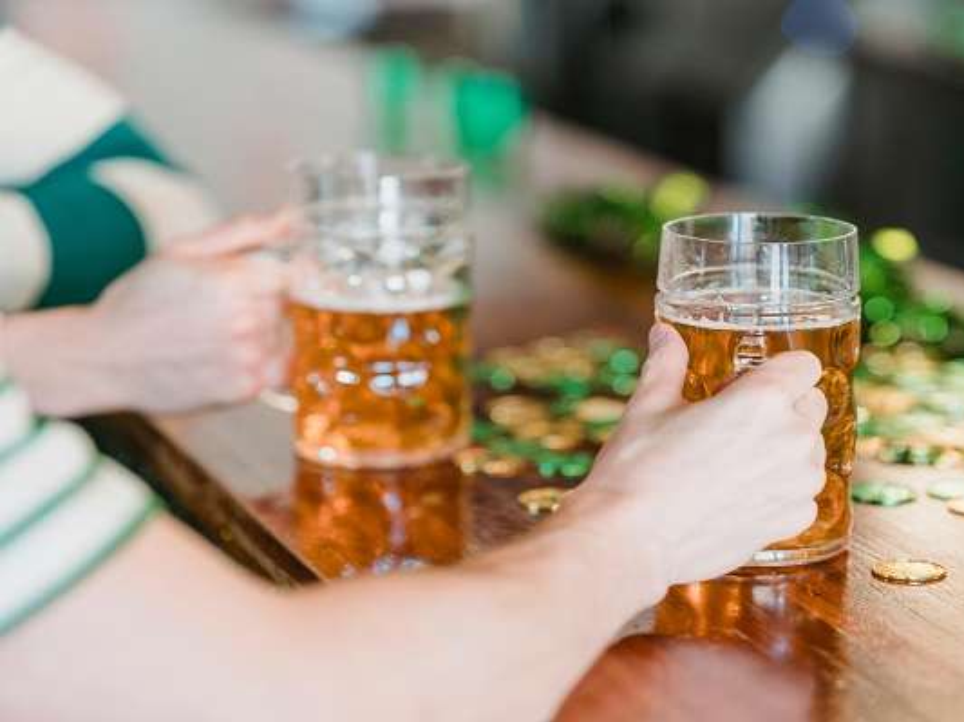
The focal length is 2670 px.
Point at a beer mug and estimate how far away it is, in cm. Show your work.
Pixel: (764, 319)
Endpoints: (731, 214), (843, 547)
Size in the image = √((843 - 731)² + (547 - 214)²) = 351 px
Actual size ≈ 17.2 cm
Depth = focal length · actual size / size in the image = 2670 · 17.2 / 351 = 130.8 cm
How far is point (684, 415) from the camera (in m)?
1.225
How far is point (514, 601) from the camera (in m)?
1.116
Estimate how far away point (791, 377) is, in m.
1.241
